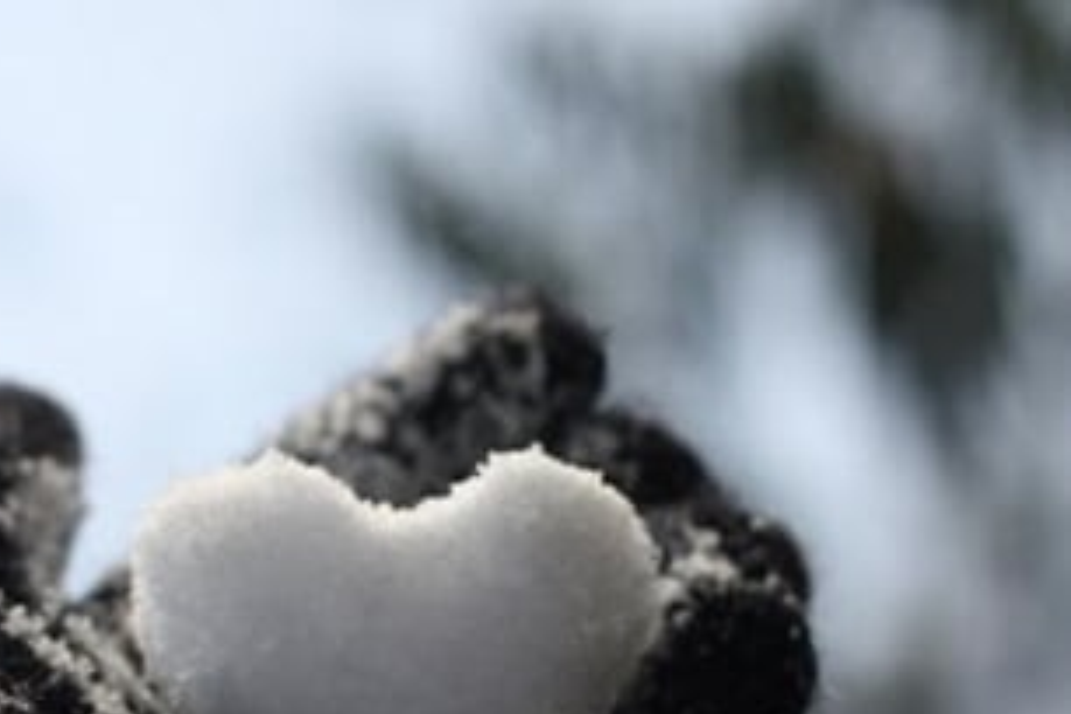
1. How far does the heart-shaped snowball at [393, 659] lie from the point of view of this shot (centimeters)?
55.3cm
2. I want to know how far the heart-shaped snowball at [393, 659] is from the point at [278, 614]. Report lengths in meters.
0.017m
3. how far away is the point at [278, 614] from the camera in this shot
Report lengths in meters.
0.551m
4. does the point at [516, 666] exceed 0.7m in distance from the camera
no
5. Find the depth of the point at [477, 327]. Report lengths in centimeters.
69.4cm
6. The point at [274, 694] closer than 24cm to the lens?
no
